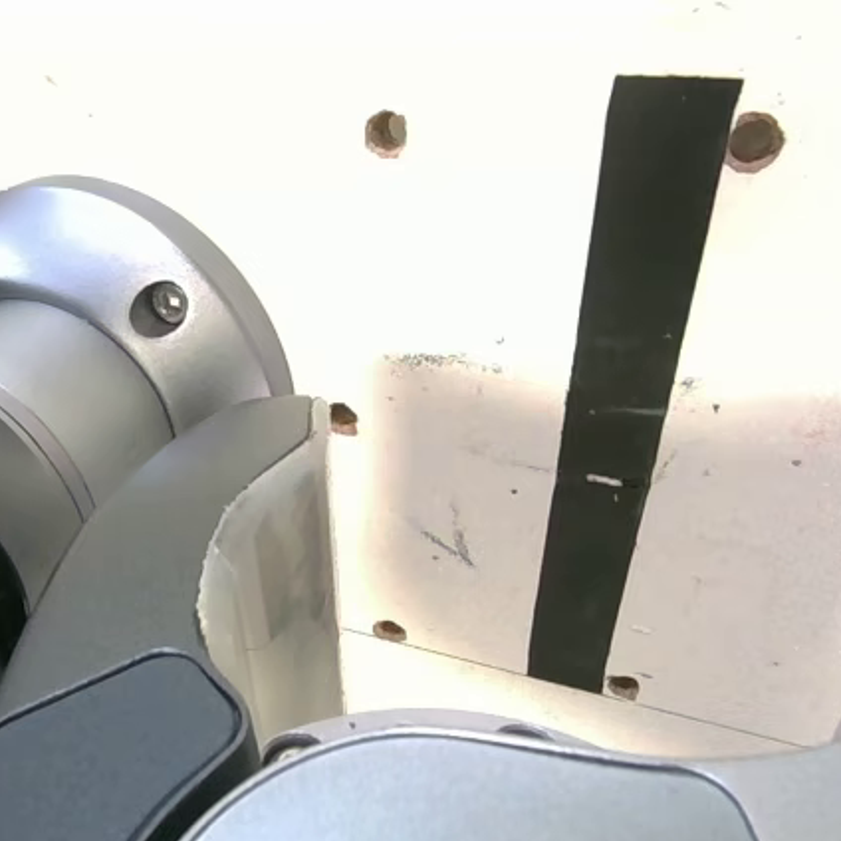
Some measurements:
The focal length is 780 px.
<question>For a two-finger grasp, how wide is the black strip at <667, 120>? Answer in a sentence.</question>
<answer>The black strip at <667, 120> has a width of 2.0 centimetres.</answer>
